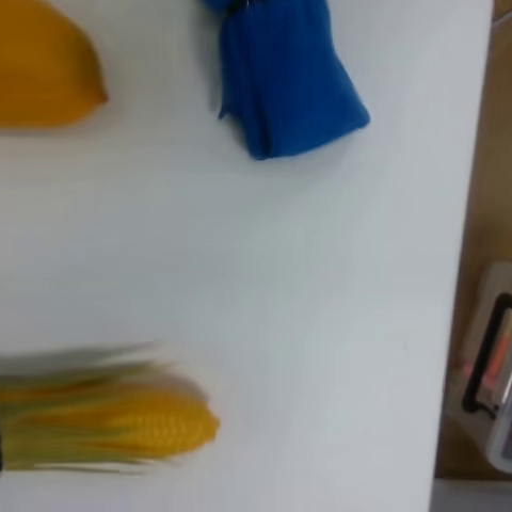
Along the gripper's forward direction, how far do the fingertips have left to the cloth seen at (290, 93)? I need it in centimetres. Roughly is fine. Roughly 20 cm
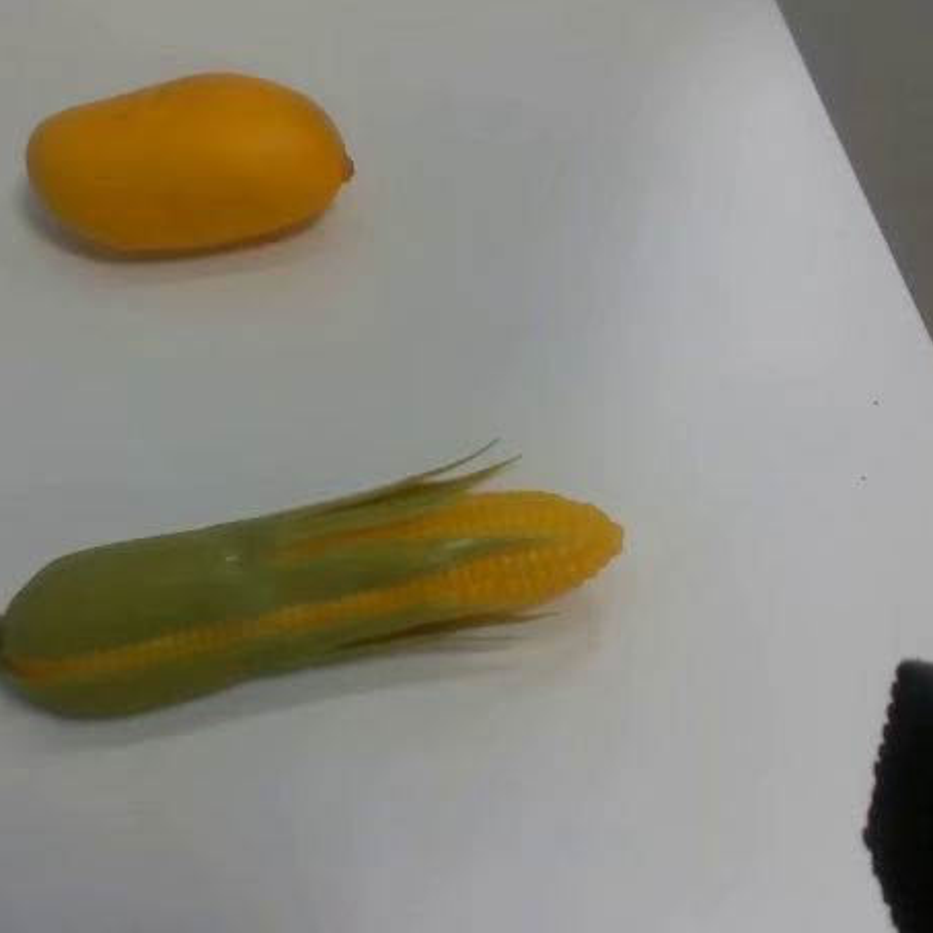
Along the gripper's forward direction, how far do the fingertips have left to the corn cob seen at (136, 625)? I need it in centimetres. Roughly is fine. Roughly 21 cm
